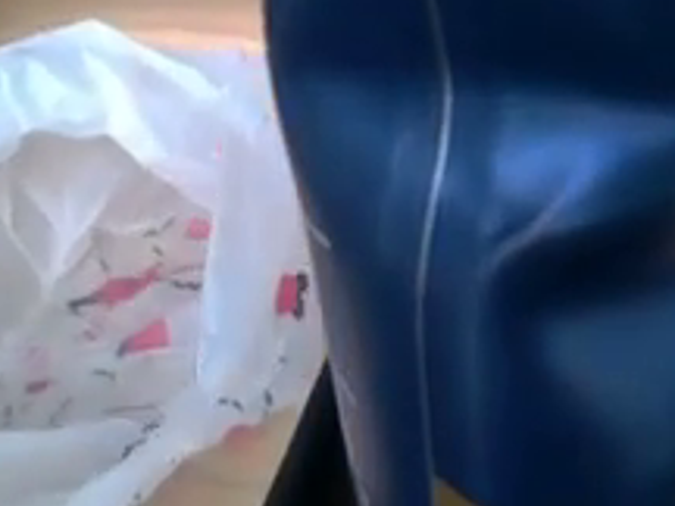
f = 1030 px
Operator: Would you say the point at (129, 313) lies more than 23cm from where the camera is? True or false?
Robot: true
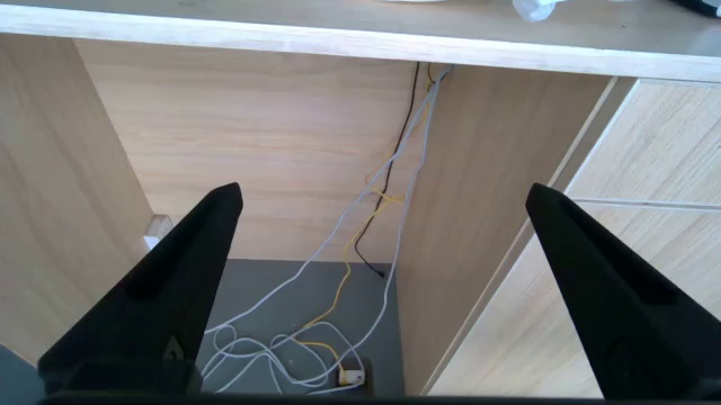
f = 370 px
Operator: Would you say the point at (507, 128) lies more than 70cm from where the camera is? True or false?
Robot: false
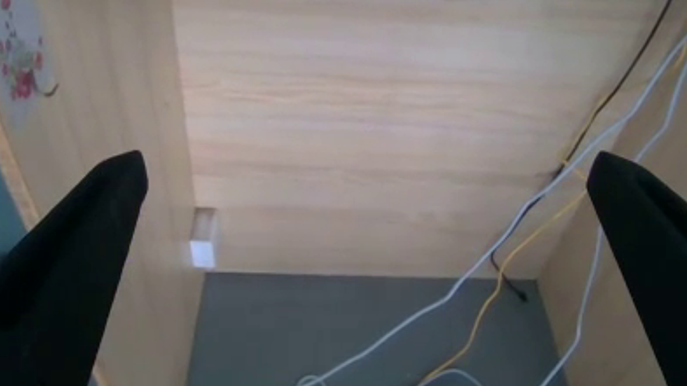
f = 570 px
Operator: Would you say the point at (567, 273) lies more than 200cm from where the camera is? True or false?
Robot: false
